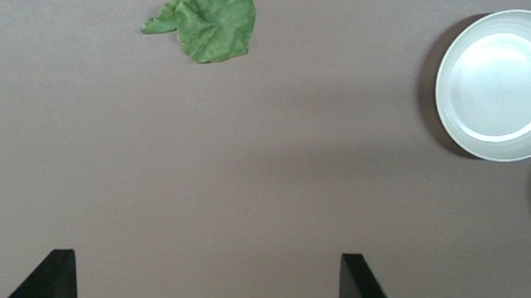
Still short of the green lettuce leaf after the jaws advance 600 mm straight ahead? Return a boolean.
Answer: False
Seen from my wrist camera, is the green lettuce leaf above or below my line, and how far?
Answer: 138 mm up in the wrist view.
